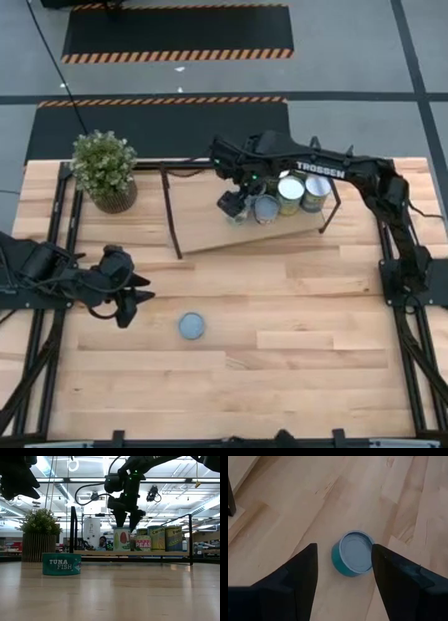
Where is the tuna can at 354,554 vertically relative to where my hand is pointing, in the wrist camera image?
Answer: Down 8 centimetres.
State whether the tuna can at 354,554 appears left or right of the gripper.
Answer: Right.
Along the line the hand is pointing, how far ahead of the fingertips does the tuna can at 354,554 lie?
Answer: Roughly 14 centimetres.
